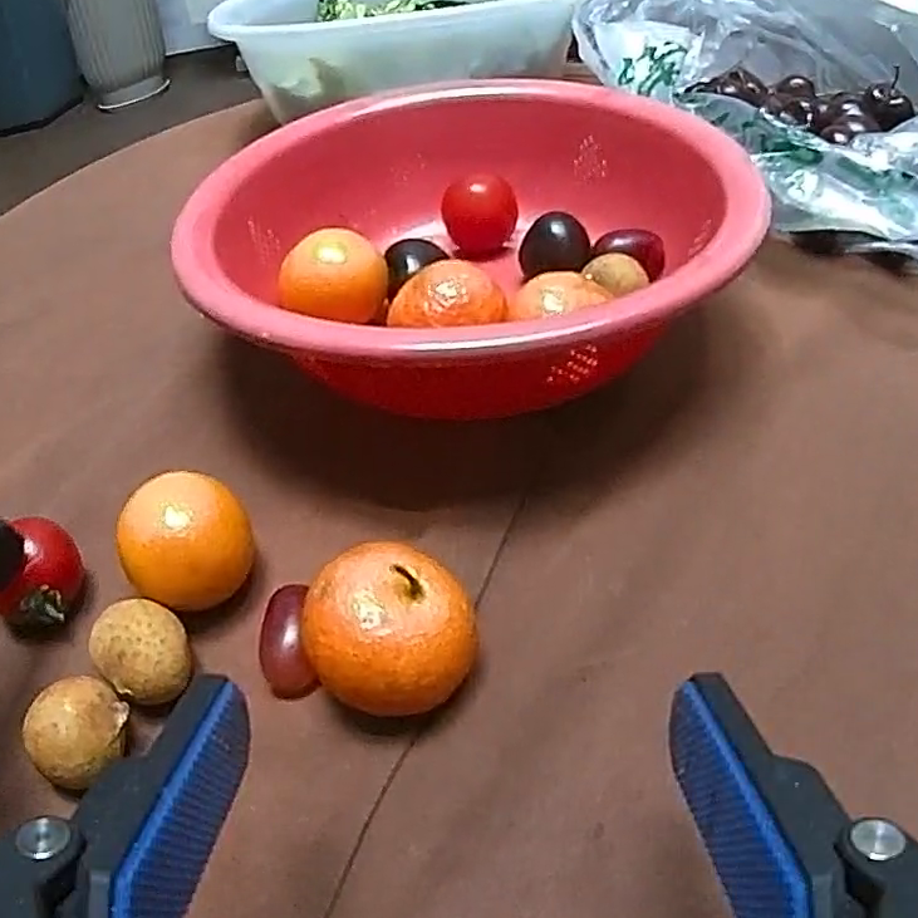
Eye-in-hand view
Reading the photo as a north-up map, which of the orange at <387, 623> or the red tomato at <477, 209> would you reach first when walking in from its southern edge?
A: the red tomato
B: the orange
B
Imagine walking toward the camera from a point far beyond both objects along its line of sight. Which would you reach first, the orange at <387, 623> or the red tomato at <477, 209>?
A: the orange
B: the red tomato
B
